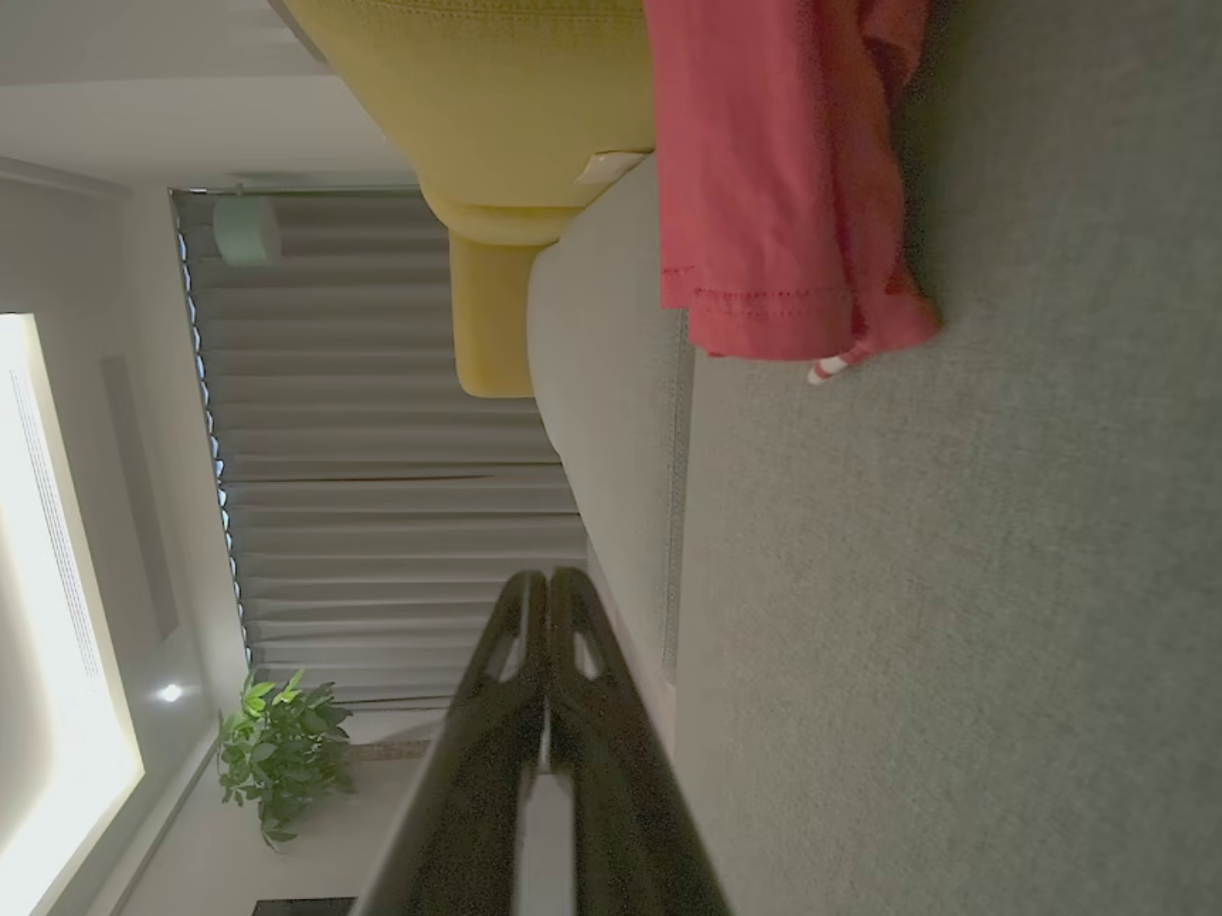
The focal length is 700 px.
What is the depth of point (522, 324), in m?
2.884
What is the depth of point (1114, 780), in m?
0.132
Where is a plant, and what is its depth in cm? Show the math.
Position in the image: (285, 767)
Edges: (243, 699), (320, 797)
Size in the image = √((320 − 243)² + (797 − 699)²) = 125 px
Real size ≈ 64.9 cm
Depth = focal length × real size ÷ size in the image = 700 × 64.9 ÷ 125 = 363.4 cm
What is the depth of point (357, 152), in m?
2.627
